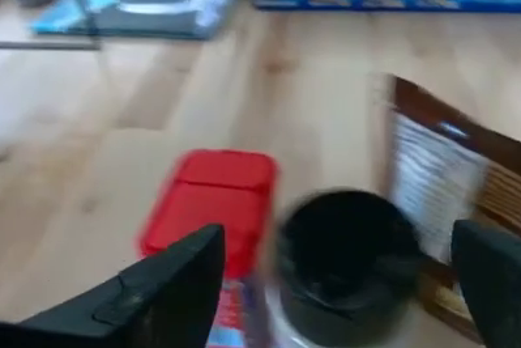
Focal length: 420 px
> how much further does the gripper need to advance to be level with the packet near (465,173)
~55 millimeters
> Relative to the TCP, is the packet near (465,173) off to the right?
yep
